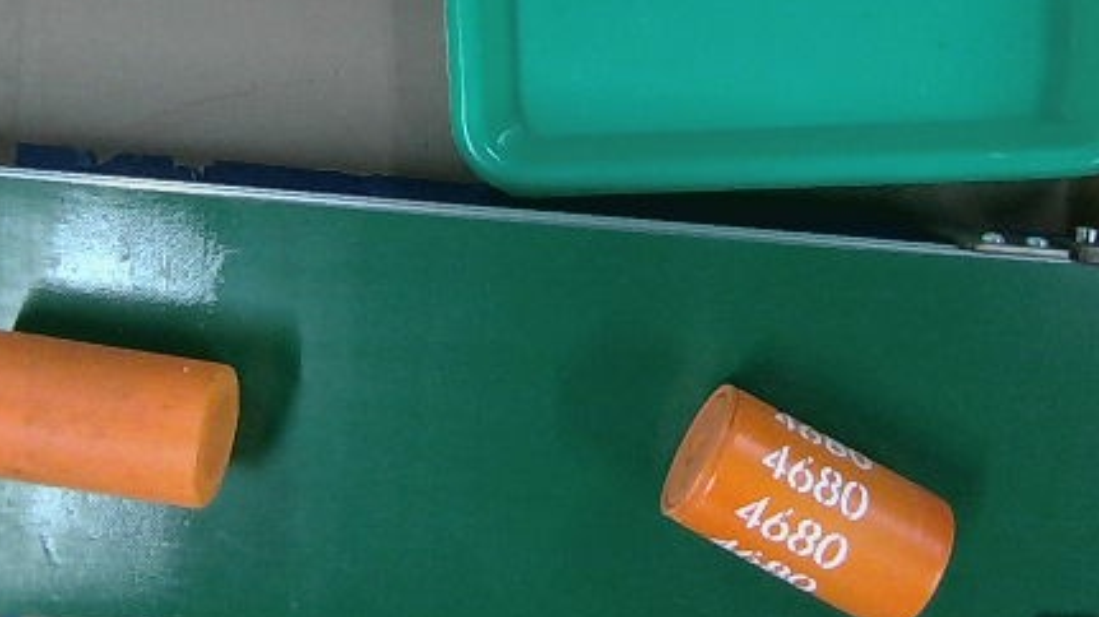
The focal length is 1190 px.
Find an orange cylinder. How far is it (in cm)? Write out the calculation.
Location: (761, 483)
Edge pixels: (681, 441), (940, 580)
Apparent size = sqrt((940 - 681)**2 + (580 - 441)**2) = 294 px
Real size ~ 9.1 cm
Depth = focal length * real size / apparent size = 1190 * 9.1 / 294 = 36.8 cm
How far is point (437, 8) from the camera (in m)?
0.45
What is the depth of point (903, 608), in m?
0.38
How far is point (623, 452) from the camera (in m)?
0.40
